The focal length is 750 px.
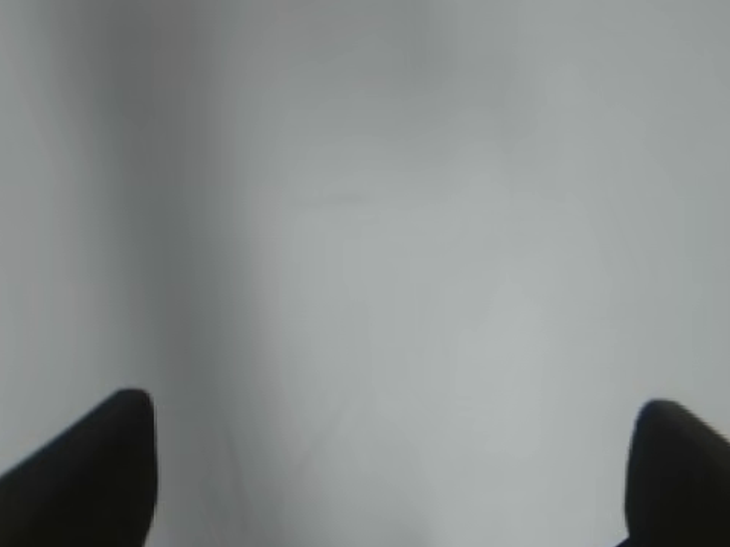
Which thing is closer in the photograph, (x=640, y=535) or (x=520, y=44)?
(x=640, y=535)

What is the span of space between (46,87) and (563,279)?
0.214 m

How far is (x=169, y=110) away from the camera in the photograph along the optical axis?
0.288 meters

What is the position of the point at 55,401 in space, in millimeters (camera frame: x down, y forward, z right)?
(52, 315, -126)

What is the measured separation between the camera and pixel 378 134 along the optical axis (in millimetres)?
288

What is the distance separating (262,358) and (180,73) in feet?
0.384

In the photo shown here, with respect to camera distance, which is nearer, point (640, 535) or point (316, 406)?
point (640, 535)

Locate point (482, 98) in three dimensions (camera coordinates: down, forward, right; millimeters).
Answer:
(-68, 284, 45)

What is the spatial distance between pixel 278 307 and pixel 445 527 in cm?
11.8

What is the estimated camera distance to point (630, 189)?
0.291 meters

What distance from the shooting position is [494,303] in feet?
0.990

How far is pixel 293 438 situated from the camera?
12.45 inches

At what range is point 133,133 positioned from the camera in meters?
0.290

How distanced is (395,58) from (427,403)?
13.9 cm

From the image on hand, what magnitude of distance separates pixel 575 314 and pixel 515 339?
2.6cm

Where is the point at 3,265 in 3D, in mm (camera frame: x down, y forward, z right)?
(-3, 303, -143)

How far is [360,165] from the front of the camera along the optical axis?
0.291m

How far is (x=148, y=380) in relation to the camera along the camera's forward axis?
0.312 m

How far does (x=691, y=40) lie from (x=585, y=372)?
0.136 meters

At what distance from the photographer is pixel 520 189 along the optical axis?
0.957 feet
